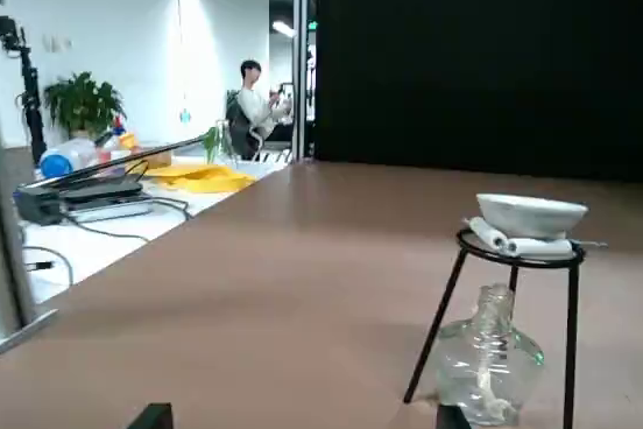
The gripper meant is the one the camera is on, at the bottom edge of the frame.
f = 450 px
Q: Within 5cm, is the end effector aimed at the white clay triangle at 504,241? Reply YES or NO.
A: NO
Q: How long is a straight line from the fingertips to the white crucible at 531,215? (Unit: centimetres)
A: The white crucible at 531,215 is 18.3cm away.
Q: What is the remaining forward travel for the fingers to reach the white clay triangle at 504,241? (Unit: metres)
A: Estimated 0.123m.
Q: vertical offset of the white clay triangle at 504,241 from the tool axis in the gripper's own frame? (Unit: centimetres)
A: It's 4.9cm up in the gripper's frame.
